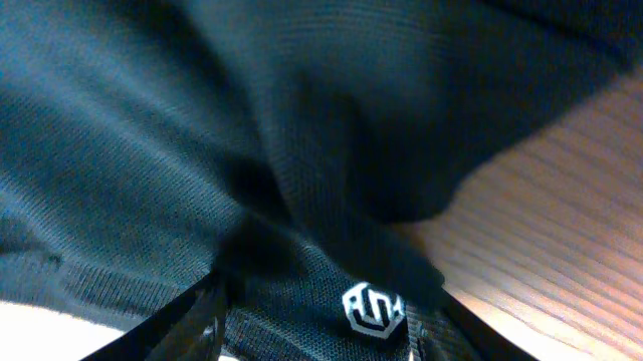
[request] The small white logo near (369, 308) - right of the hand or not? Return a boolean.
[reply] true
